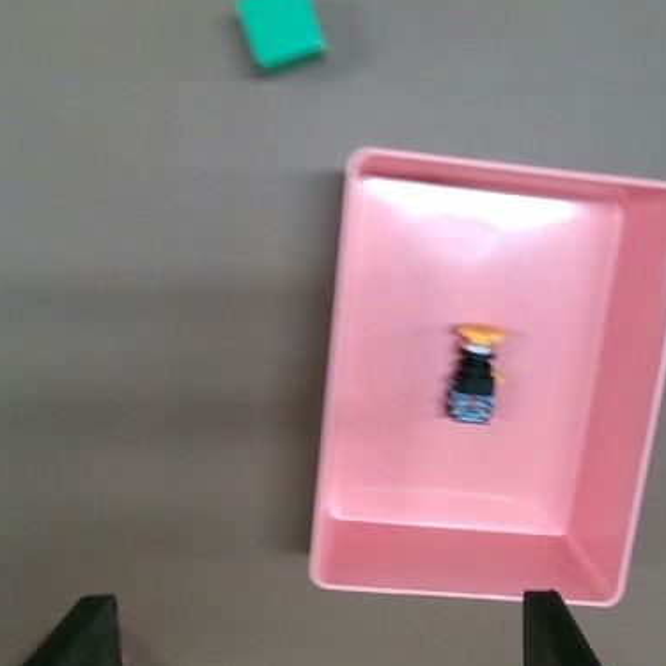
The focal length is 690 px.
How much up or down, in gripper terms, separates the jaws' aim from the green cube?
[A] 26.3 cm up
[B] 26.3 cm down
[A]
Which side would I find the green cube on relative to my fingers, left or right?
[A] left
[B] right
[A]
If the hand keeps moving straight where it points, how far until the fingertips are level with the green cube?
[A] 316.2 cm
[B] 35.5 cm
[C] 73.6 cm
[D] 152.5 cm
[B]
